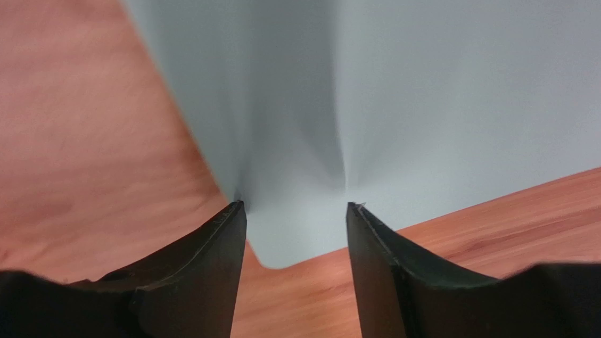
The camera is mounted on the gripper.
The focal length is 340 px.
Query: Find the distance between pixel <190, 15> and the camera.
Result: 9.9 cm.
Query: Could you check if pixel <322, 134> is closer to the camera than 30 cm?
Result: Yes.
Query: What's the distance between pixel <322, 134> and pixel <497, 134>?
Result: 8.9 cm.
